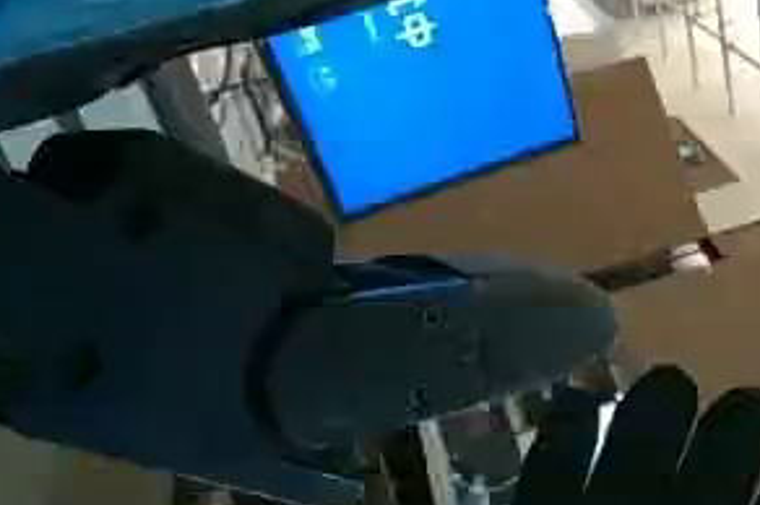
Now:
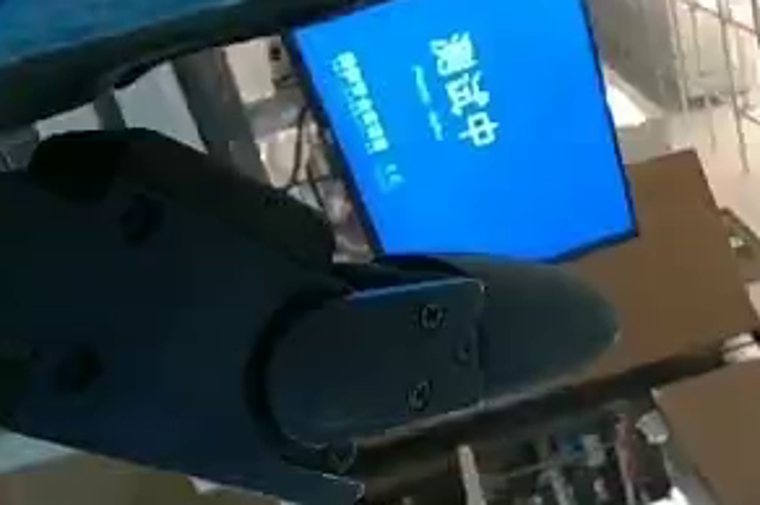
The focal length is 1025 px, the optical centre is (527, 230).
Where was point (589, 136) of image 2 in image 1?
[531, 43]
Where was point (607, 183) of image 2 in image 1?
[549, 89]
